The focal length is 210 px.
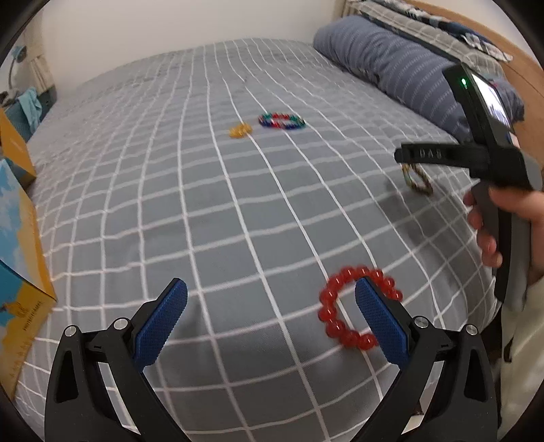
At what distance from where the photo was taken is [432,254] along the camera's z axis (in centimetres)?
17.8

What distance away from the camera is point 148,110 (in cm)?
36.6

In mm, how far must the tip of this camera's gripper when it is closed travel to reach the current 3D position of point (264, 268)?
31

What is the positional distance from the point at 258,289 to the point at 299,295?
0.03 metres

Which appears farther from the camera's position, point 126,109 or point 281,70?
point 281,70

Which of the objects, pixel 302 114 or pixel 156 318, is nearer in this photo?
pixel 156 318

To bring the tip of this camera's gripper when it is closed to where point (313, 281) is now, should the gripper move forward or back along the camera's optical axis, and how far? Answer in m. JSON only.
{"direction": "forward", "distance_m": 0.028}

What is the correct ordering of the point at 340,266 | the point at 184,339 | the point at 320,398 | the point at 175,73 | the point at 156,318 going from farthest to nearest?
the point at 175,73, the point at 340,266, the point at 184,339, the point at 320,398, the point at 156,318

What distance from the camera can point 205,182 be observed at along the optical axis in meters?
0.21

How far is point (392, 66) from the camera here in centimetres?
42.7

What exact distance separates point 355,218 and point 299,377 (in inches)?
6.07

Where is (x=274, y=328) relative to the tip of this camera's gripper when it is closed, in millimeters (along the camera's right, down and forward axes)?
(3, 39, 3)

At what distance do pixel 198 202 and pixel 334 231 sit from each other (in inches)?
5.20

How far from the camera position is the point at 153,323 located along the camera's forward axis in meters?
0.07

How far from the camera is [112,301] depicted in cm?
13.4

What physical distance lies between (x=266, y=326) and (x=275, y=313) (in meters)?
0.01

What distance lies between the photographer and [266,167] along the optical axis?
23.0cm

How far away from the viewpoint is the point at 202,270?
0.16m

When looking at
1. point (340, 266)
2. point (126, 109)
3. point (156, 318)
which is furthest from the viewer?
point (126, 109)

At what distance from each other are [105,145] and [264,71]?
21.27 inches

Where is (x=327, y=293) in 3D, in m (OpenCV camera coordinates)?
(0.043, 0.053, 0.149)

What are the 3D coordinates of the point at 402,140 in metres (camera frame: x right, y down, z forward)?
(0.244, -0.155, 0.311)

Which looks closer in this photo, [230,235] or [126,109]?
[230,235]

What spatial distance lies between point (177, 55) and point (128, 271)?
39.94 inches

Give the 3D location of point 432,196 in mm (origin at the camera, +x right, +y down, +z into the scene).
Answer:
(231, -39, 232)

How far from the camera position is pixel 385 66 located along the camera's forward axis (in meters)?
0.46

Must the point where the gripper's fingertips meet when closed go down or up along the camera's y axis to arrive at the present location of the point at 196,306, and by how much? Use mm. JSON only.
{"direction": "down", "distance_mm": 27}
